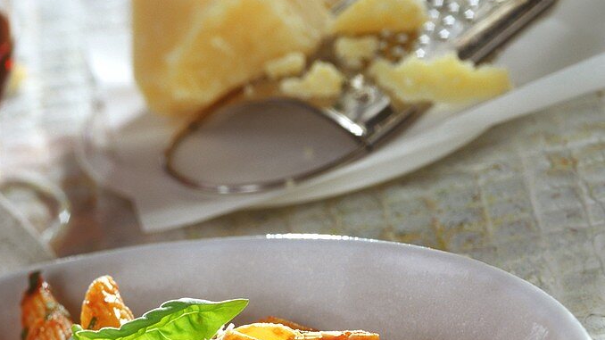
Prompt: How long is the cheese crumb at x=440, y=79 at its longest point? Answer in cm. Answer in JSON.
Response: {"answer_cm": 4}

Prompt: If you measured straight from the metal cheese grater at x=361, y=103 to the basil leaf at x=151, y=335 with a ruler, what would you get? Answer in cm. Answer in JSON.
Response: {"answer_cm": 18}

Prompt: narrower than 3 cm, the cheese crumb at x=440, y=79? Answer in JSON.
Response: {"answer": true}

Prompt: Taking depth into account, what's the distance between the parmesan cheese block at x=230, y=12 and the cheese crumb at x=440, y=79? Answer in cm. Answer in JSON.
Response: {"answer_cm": 8}

